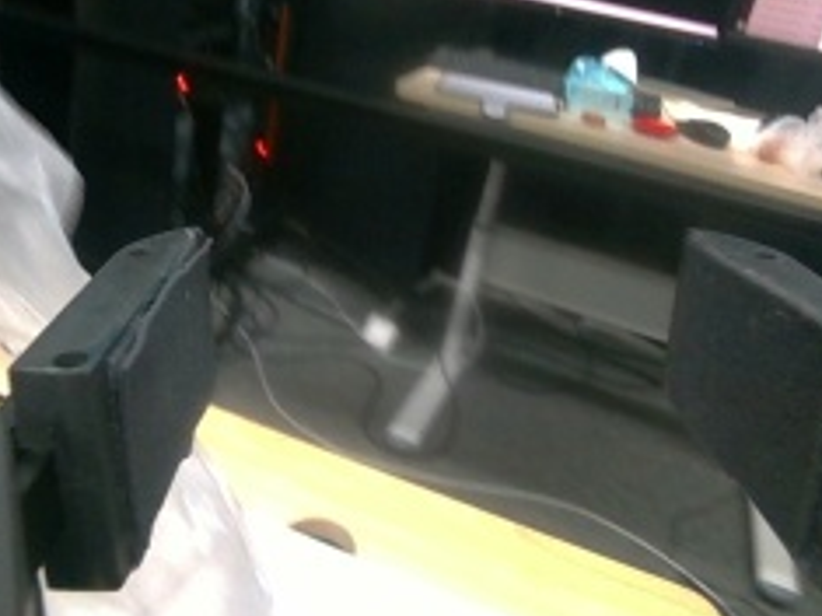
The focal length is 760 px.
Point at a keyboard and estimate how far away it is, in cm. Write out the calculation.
Location: (512, 85)
Edge pixels: (435, 68), (563, 104)
Apparent size = sqrt((563 - 435)^2 + (104 - 68)^2) = 133 px
Physical size: about 23.9 cm
Distance = focal length * physical size / apparent size = 760 * 23.9 / 133 = 136.6 cm
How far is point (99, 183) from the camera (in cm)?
158.0
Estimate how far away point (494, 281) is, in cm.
175.1
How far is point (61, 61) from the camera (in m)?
1.412
